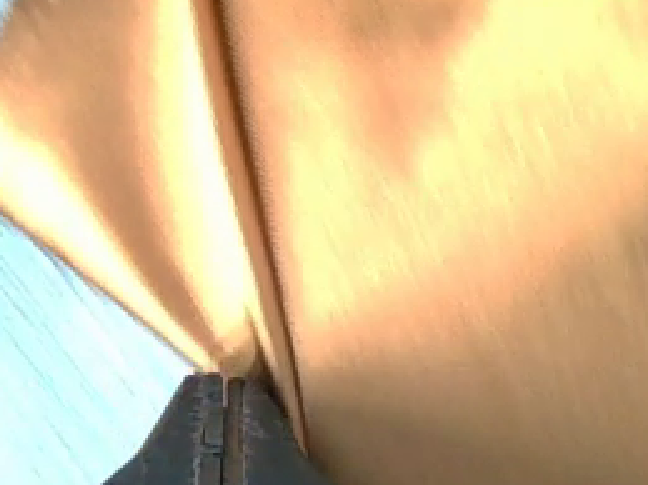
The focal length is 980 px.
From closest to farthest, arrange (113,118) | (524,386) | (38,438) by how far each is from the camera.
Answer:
(524,386)
(113,118)
(38,438)

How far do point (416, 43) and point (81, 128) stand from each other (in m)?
0.060

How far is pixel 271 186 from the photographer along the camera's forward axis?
0.140 meters

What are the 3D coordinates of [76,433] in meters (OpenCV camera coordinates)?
(-0.052, 0.040, 0.202)

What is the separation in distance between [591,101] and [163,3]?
67 millimetres

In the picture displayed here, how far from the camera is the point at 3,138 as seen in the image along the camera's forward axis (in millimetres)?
156

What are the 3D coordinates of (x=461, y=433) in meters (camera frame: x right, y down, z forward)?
(0.017, 0.025, 0.127)

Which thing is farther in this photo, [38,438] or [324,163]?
[38,438]

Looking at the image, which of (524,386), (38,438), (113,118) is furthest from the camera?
(38,438)

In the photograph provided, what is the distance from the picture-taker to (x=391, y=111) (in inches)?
4.89

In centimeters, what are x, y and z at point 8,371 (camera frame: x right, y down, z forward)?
(-7.2, 2.9, 21.8)

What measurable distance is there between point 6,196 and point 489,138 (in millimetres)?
84

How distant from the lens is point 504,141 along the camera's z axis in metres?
0.115

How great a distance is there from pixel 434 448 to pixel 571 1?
0.194 ft

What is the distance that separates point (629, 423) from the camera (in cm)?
11.2

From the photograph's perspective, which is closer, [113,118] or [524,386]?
[524,386]

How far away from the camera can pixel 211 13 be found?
0.463ft

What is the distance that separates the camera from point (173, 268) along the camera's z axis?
154mm

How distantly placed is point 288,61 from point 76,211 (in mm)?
46

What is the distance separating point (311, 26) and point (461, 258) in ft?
0.120

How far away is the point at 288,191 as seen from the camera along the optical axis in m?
0.138

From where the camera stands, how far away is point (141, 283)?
0.156m
